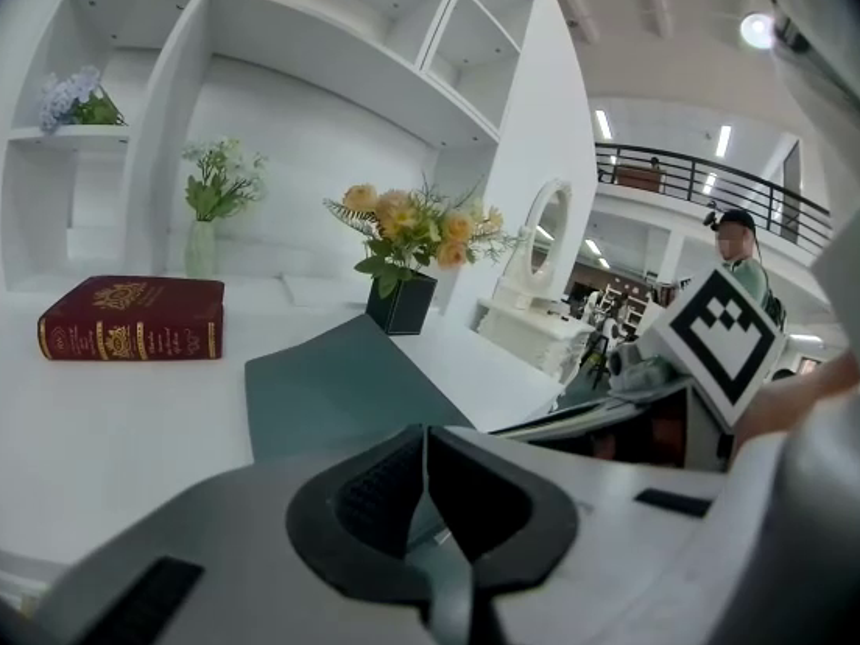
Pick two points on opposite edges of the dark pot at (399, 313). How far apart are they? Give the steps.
True size ≈ 12.2 cm
Edge pixels: (366, 304), (429, 304)
Apparent size = 429 - 366 = 63 px
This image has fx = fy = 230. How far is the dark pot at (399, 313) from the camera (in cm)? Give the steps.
Depth = focal length * true size / apparent size = 230 * 12.2 / 63 = 44.5 cm
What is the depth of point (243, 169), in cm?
29.9
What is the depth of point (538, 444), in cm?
10.7
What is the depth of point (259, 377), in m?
0.22
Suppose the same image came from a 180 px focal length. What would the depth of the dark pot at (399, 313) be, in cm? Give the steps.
Depth = focal length * true size / apparent size = 180 * 12.2 / 63 = 34.9 cm
